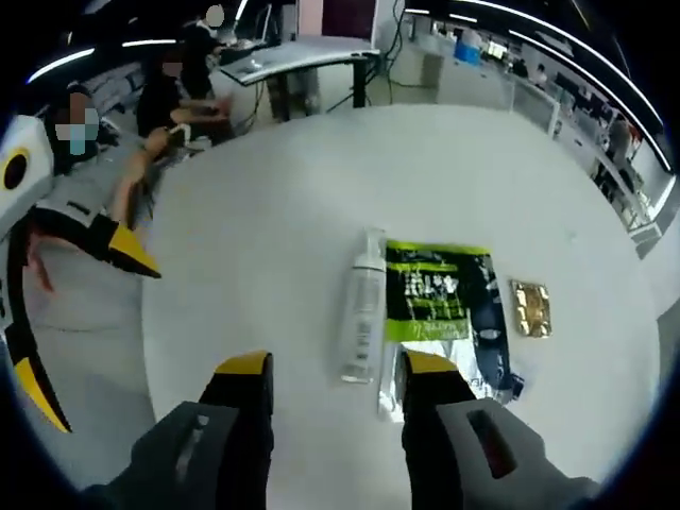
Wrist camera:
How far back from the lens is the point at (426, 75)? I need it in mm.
2287
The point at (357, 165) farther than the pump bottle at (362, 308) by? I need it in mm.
133
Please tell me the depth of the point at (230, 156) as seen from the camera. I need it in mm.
318
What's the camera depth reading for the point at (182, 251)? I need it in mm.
219
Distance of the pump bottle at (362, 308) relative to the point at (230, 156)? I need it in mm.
325
